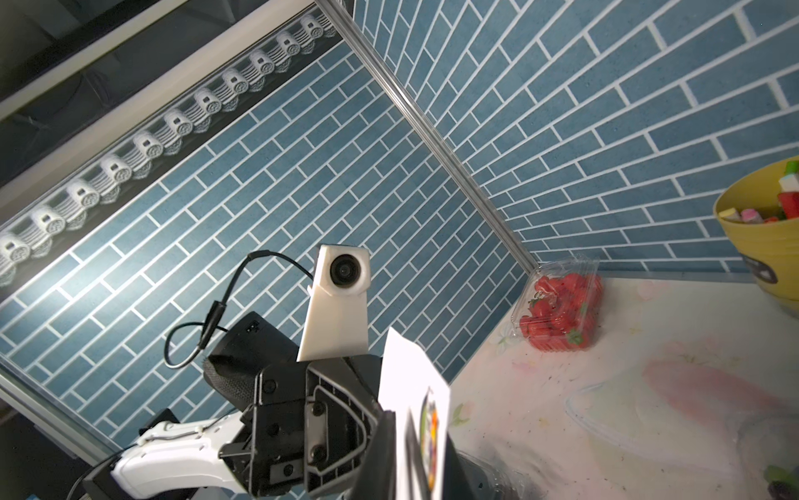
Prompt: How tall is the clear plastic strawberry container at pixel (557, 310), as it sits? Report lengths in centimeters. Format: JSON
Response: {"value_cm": 7.1}

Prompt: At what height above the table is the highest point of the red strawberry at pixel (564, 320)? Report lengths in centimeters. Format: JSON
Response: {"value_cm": 6.4}

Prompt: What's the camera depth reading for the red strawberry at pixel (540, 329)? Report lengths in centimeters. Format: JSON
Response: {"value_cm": 55.4}

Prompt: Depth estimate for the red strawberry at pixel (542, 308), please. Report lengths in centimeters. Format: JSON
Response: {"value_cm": 59.3}

